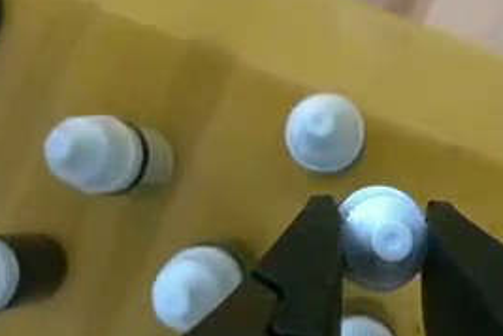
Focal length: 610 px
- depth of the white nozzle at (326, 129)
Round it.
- 12 centimetres
